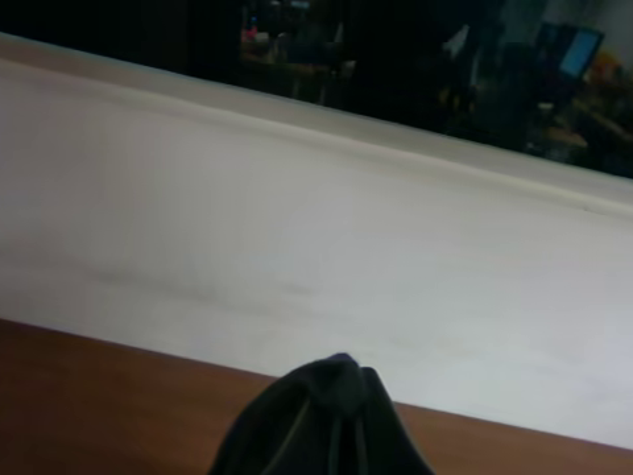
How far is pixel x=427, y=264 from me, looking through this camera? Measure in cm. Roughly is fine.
50cm
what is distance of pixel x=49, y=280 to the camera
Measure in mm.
601mm
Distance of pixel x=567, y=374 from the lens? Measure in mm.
550mm
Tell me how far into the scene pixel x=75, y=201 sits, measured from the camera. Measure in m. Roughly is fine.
0.53m
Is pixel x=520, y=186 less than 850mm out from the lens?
Yes
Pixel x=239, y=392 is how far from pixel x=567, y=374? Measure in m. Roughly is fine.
0.45m
